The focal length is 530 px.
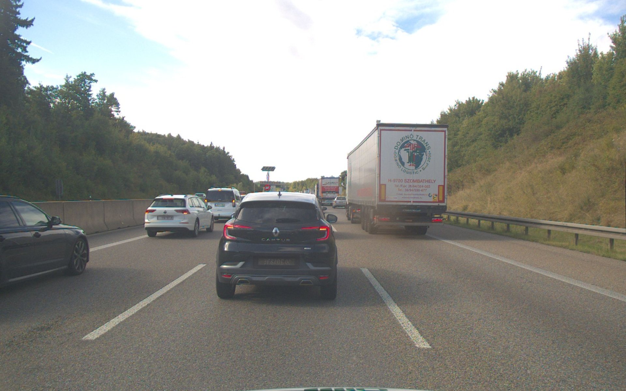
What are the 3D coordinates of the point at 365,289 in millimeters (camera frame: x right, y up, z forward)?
(792, -1554, 8793)

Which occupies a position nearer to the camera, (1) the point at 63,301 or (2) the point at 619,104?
(1) the point at 63,301

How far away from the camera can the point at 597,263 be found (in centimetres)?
1265

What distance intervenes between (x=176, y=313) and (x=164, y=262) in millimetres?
5345

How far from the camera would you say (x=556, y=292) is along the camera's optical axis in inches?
341

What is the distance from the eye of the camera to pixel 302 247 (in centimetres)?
727

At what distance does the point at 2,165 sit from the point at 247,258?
172ft

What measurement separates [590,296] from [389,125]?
1118cm

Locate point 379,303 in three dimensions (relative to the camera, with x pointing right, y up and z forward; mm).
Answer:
(889, -1533, 7591)

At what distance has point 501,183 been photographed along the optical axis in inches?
1613

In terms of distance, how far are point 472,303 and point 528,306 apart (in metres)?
0.79

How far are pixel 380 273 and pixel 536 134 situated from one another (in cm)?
3956

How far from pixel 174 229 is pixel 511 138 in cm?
4606

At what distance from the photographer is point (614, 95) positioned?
40564 mm

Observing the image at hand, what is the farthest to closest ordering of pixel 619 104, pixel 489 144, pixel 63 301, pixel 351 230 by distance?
1. pixel 489 144
2. pixel 619 104
3. pixel 351 230
4. pixel 63 301

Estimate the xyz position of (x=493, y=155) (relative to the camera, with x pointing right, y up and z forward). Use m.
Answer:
(17.17, 3.45, 51.60)

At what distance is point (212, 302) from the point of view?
751 centimetres

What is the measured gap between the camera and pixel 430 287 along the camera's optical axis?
29.9 ft

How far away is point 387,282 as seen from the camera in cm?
942

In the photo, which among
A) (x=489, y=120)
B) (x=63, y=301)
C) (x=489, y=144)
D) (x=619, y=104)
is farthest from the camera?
(x=489, y=120)

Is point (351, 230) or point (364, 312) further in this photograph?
point (351, 230)

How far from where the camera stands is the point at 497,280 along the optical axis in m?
9.85
